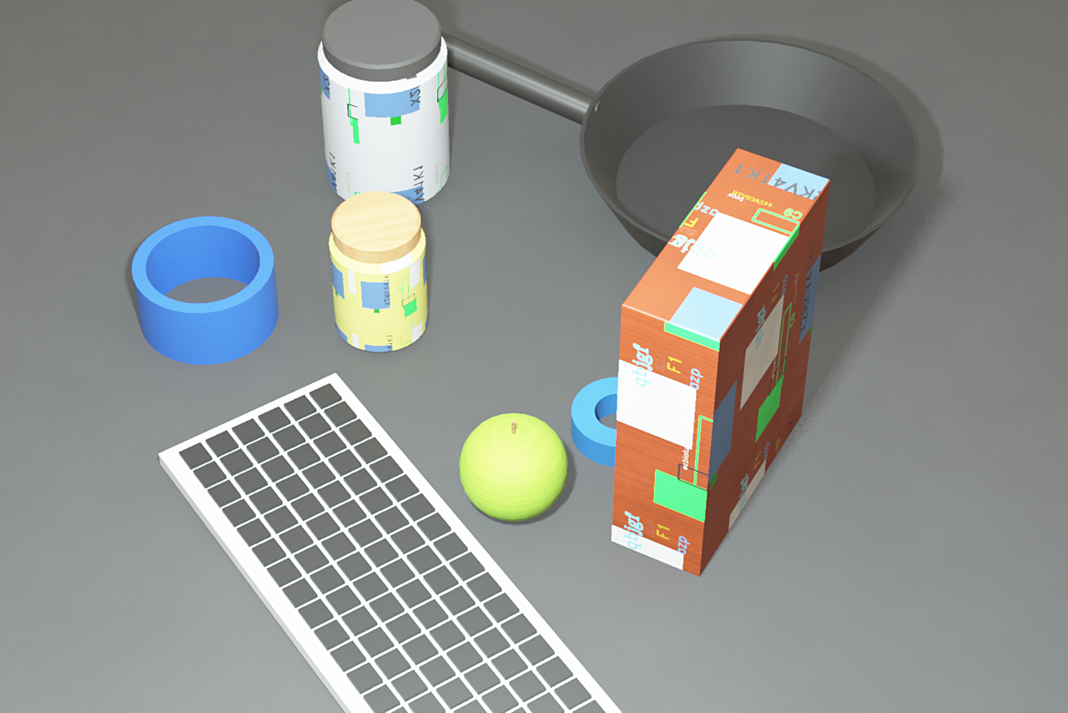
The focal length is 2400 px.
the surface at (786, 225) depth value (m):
1.39
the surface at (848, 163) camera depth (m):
1.74
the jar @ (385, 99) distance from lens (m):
1.63
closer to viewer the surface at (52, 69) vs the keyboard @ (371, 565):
keyboard @ (371, 565)
